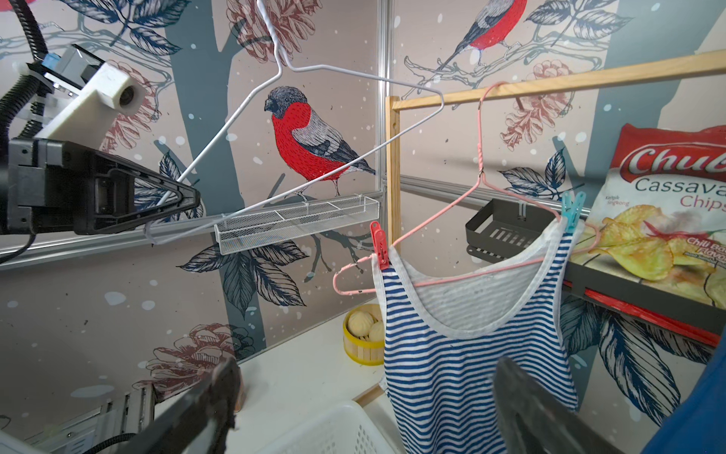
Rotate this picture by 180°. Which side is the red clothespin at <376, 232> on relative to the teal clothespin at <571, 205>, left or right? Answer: Right.
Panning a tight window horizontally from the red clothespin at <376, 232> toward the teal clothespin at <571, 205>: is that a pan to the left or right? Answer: Right.
